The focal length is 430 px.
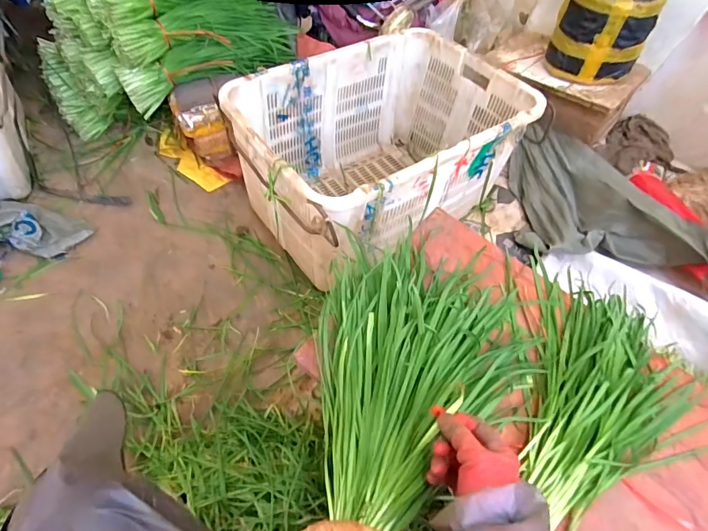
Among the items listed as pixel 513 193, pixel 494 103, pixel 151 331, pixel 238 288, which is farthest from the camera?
pixel 513 193

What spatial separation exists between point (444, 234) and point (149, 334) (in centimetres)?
70.1

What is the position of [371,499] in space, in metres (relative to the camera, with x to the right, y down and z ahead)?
(0.017, 0.240, 0.441)

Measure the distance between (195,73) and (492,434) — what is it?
3.922 ft

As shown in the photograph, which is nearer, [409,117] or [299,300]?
[299,300]

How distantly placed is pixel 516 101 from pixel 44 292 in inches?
49.32

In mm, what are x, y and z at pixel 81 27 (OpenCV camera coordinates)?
(-713, -623, 1075)

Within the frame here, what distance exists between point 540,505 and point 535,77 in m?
1.265

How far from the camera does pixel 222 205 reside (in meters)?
1.224

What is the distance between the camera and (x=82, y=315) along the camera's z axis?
0.960 m

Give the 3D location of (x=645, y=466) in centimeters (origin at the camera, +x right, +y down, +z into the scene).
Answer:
(38.0, 26.3, 58.5)

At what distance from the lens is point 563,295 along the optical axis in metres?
0.720

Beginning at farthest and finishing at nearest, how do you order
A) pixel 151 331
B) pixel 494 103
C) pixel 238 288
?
1. pixel 494 103
2. pixel 238 288
3. pixel 151 331

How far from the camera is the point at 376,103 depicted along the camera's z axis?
1353mm

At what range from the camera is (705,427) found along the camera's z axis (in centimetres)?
63.0

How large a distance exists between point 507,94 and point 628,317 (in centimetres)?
67.5

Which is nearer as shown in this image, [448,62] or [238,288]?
[238,288]

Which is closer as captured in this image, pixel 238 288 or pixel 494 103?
pixel 238 288

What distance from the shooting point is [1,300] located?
0.937m

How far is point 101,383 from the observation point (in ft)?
2.901

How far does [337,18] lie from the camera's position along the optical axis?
4.769ft

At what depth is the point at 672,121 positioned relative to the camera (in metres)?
1.589

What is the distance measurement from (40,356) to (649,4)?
5.591 ft
